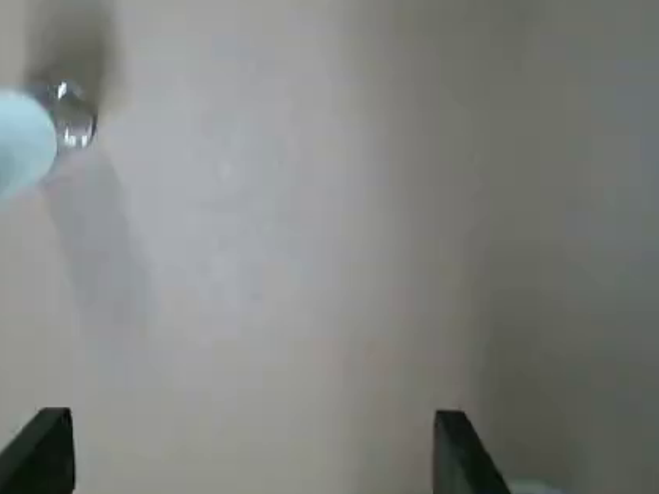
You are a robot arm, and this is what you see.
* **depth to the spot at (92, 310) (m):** 0.498
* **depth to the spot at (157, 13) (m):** 0.414
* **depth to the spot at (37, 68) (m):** 0.426
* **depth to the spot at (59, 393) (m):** 0.527
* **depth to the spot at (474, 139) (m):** 0.448
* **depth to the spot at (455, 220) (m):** 0.470
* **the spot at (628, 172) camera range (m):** 0.457
